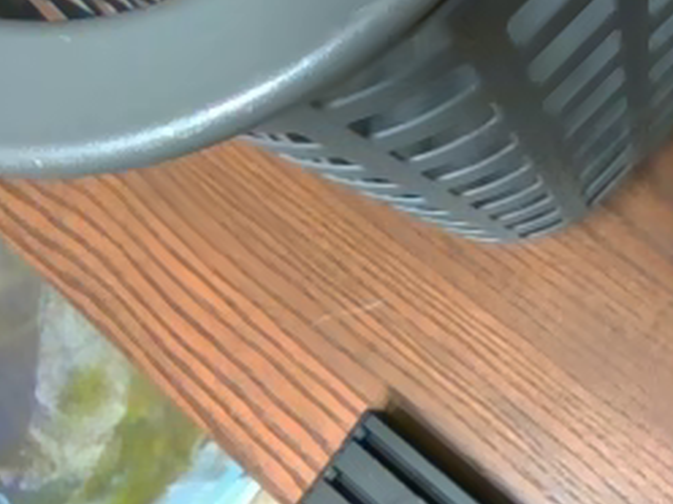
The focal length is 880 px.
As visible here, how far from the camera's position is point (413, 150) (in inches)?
7.47

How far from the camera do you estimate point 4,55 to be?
13.7cm

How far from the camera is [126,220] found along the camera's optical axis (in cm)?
45.2

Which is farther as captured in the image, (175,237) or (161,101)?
(175,237)

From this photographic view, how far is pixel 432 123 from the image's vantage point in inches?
6.94

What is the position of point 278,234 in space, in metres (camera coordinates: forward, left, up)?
(0.416, 0.025, 0.008)

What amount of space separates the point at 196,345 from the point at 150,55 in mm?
306

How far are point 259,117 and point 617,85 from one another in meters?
0.137

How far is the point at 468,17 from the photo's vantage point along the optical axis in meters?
0.139

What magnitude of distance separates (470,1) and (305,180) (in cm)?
28.4

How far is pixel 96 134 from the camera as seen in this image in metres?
0.127

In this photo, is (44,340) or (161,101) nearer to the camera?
(161,101)

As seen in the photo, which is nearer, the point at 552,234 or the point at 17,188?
the point at 552,234

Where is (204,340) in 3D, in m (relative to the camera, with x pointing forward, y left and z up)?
(0.420, 0.058, -0.041)

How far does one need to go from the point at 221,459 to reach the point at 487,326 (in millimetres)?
136

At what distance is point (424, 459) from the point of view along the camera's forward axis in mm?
347

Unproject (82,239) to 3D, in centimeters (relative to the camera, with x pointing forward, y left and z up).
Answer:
(46.0, 12.2, 0.6)

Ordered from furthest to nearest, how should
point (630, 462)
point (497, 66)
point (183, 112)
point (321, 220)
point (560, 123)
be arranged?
1. point (321, 220)
2. point (630, 462)
3. point (560, 123)
4. point (497, 66)
5. point (183, 112)

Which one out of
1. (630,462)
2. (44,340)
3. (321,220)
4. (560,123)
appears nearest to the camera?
(560,123)

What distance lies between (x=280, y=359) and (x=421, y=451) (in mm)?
84

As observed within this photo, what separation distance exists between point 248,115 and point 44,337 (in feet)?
1.228

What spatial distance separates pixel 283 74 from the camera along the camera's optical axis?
11.8 centimetres

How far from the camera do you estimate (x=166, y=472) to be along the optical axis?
0.416 metres
